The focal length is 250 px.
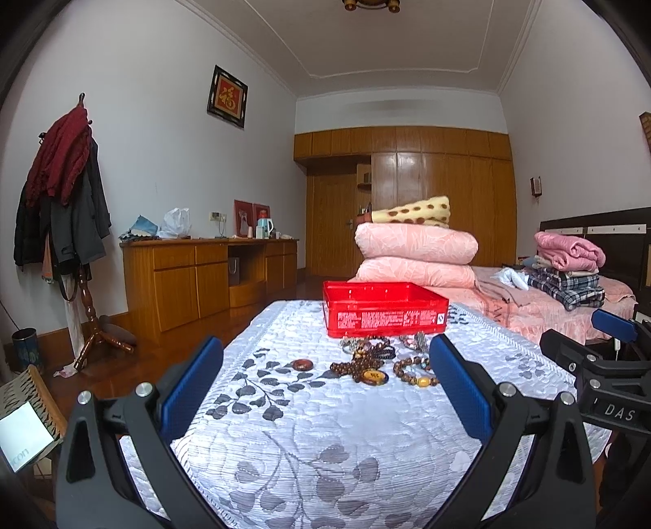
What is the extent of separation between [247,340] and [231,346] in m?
0.036

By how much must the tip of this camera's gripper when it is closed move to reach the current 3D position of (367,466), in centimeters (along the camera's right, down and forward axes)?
(3.3, 12.7, 2.4)

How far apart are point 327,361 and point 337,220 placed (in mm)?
4188

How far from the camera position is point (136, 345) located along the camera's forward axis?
49.39 inches

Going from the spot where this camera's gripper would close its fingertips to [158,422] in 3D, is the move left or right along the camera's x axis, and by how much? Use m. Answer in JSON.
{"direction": "left", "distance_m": 0.051}

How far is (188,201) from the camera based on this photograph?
2.038 m

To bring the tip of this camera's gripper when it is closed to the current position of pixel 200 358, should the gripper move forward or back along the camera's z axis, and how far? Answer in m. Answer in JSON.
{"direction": "back", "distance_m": 0.046}

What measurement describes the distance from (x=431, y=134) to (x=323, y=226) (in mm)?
2505

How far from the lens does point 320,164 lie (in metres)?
4.269

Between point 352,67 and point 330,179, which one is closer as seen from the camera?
point 352,67

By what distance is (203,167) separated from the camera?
7.112 feet

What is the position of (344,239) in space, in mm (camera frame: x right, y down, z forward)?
(308, -504, 4399)

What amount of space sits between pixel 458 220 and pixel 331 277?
7.492 feet

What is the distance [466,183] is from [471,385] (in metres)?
3.980

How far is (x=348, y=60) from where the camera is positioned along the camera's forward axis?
2.750 m

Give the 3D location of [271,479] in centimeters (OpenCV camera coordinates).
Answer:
(-4.4, 16.5, 14.0)

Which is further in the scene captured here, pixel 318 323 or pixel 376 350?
pixel 318 323

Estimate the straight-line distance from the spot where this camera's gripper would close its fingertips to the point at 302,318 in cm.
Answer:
44.3

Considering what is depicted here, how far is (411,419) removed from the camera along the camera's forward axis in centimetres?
21.3

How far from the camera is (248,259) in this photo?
2598 millimetres

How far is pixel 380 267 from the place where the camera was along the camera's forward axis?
1.272 meters

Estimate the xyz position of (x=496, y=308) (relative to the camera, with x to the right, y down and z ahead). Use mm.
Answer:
(742, 178, 905)

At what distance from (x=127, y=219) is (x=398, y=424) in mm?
2059

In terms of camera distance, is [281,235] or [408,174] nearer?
[281,235]

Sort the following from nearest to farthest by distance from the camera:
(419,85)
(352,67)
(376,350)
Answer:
(376,350) < (352,67) < (419,85)

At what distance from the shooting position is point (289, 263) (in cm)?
315.1

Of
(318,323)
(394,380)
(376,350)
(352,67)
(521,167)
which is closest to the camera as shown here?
(394,380)
